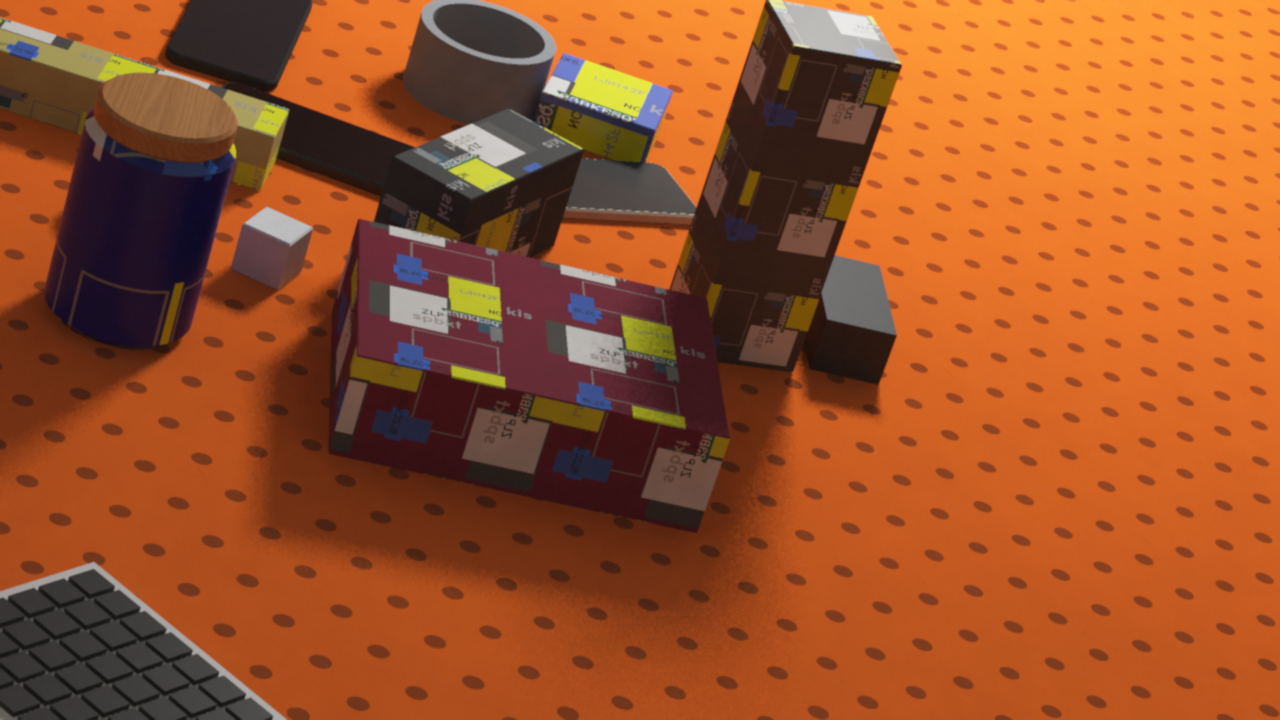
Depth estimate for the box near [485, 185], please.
That's 213 cm.

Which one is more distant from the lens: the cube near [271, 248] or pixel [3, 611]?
The cube near [271, 248] is further.

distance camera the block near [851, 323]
Close to 219 cm.

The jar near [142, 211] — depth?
Estimated at 194 cm.

